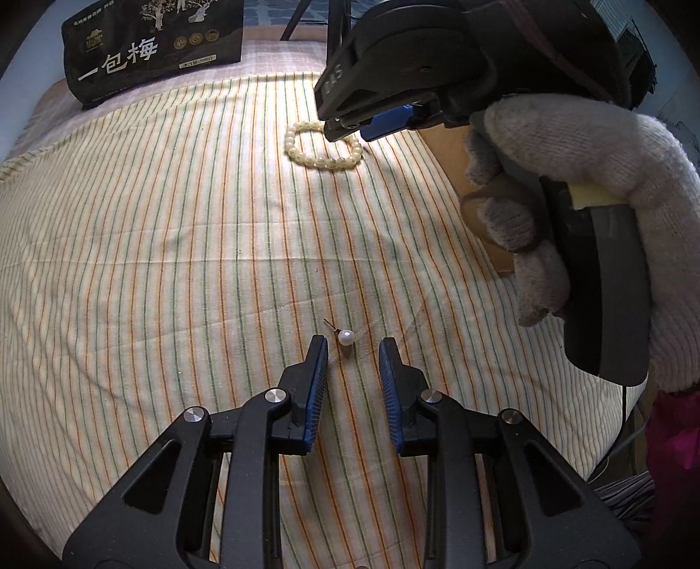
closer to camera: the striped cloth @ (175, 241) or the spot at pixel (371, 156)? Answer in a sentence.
Between the spot at pixel (371, 156) and the striped cloth @ (175, 241), the nearer to the camera turns out to be the striped cloth @ (175, 241).
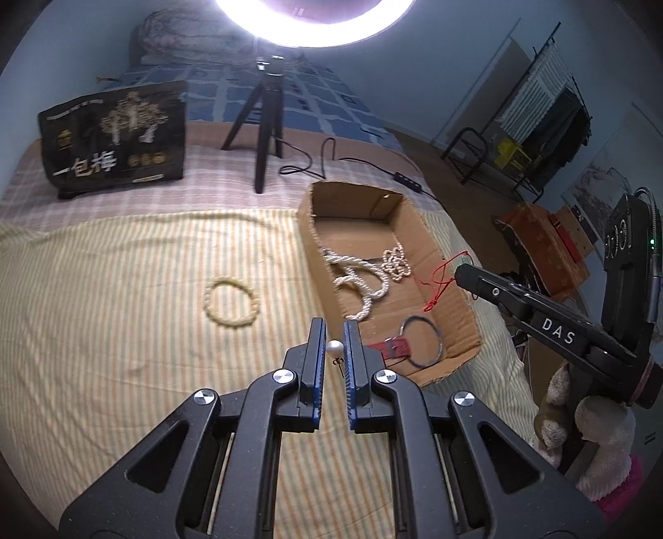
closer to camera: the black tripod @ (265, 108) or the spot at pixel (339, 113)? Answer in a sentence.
Between the spot at pixel (339, 113) and the black tripod @ (265, 108), the nearer to the camera turns out to be the black tripod @ (265, 108).
